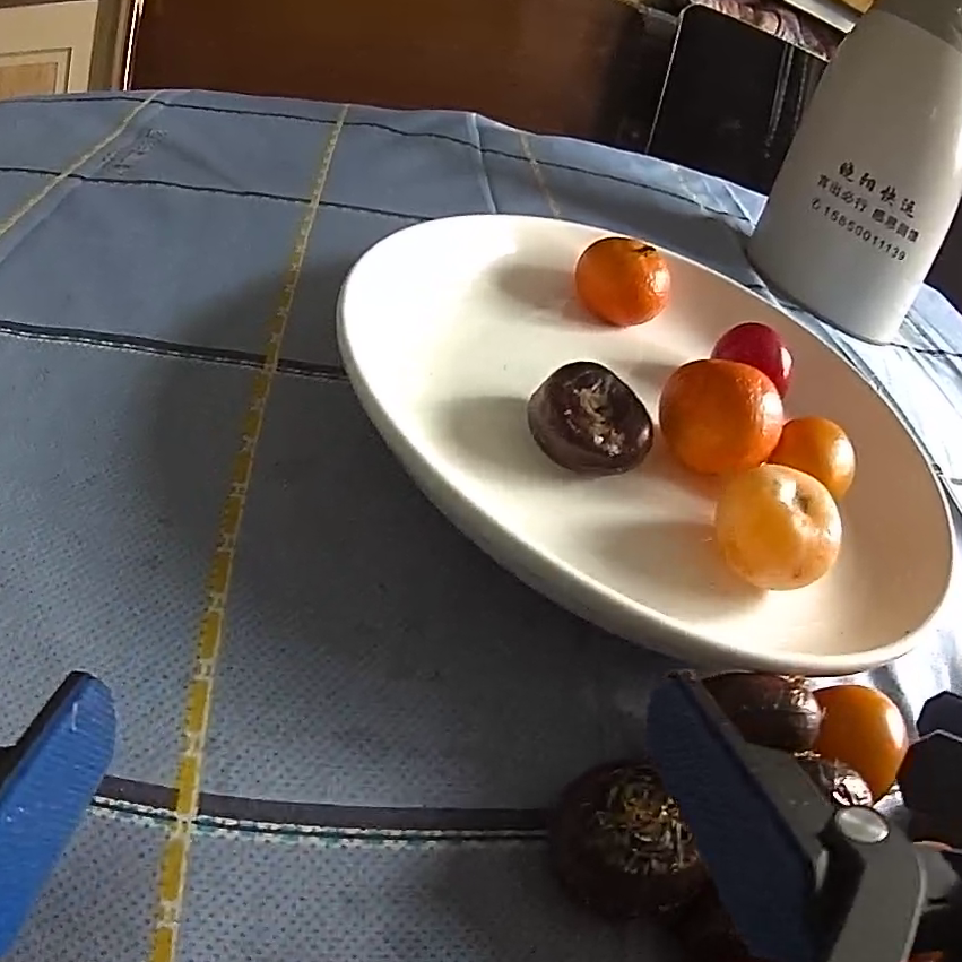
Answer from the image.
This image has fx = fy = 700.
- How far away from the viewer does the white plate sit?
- 287 mm or so.
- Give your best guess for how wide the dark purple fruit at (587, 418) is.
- 40 mm wide.
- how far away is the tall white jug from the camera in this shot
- Estimated at 340 mm.
